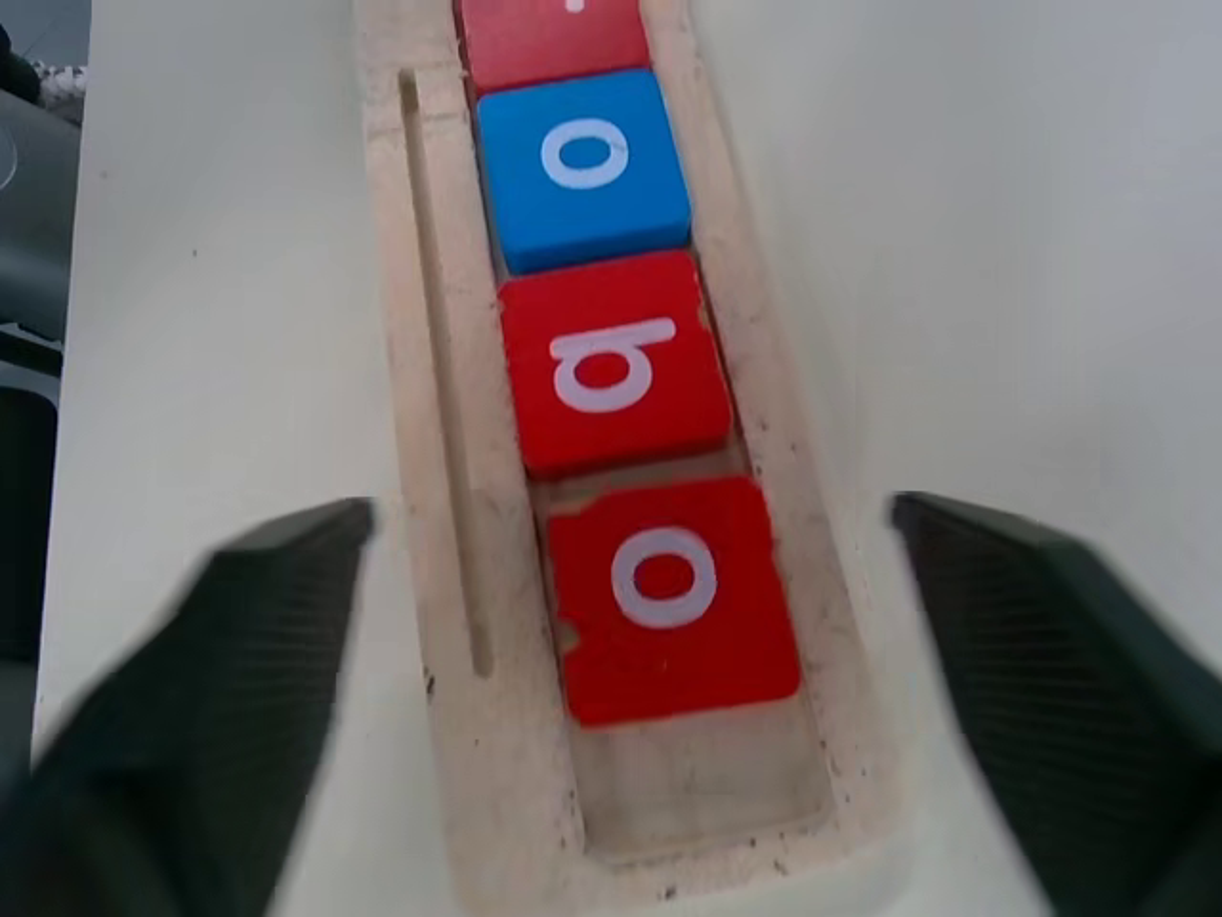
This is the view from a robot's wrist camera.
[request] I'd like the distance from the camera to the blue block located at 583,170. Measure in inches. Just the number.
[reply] 4.6
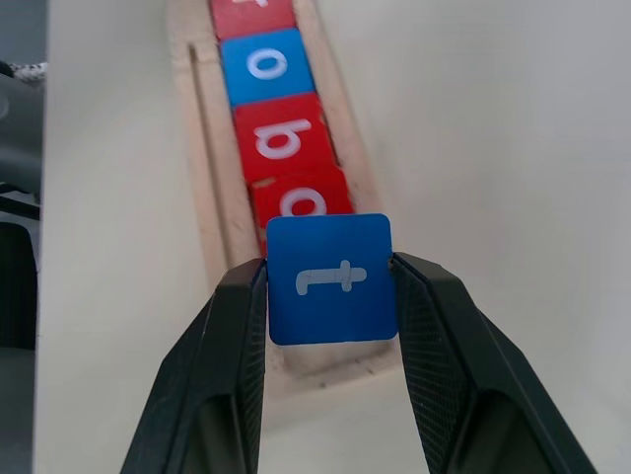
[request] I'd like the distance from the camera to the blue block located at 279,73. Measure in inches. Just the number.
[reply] 5.7
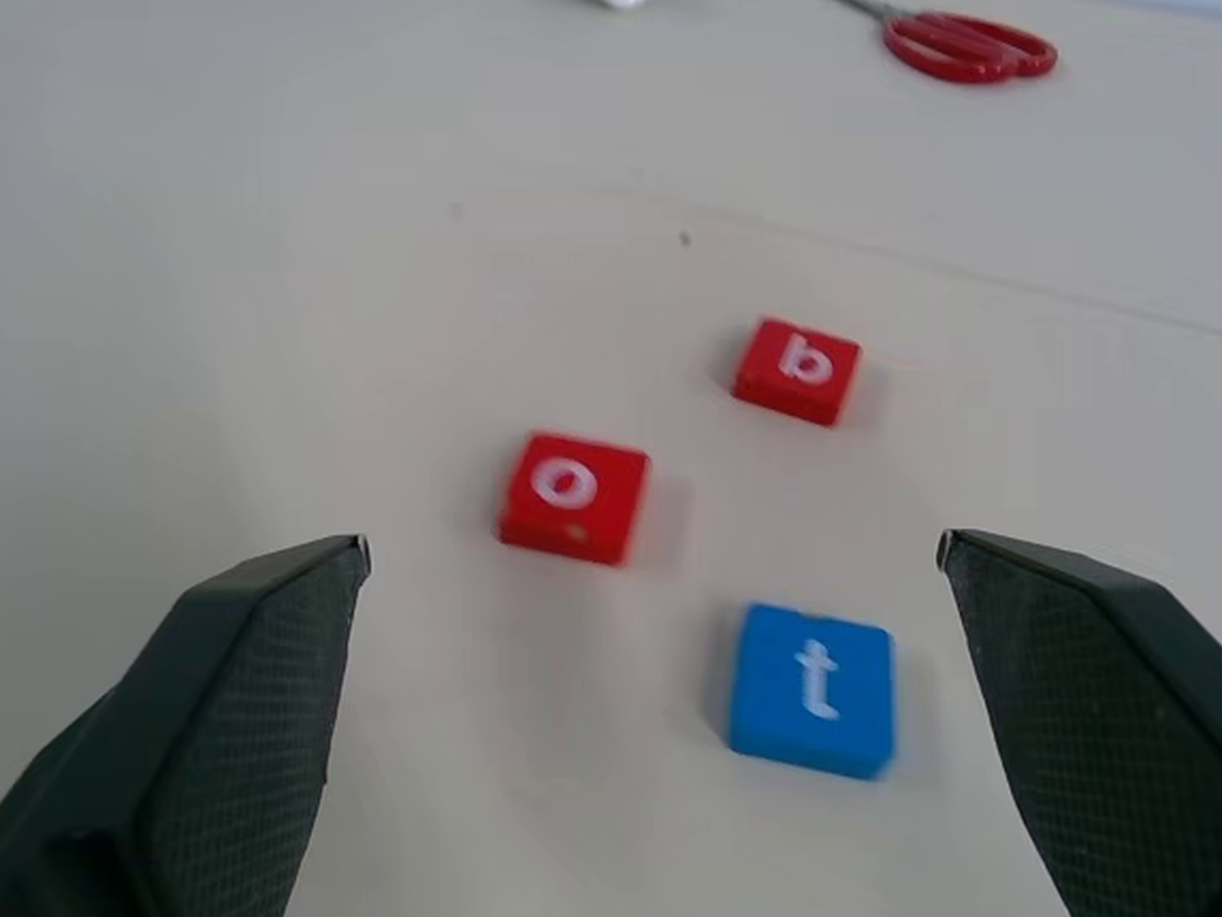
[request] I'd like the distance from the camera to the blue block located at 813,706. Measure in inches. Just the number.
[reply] 6.8
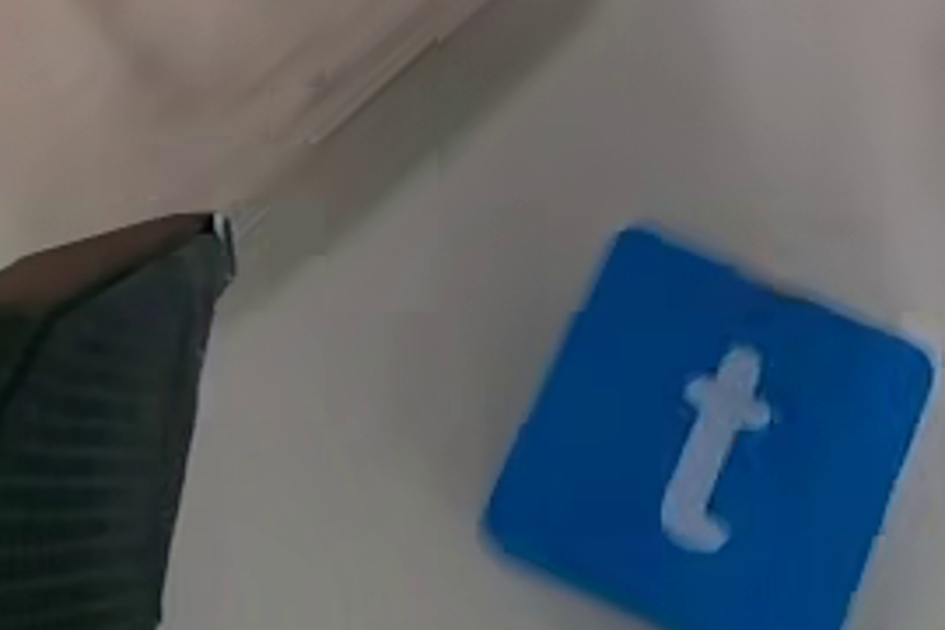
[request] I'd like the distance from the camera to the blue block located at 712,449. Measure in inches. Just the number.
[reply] 4.6
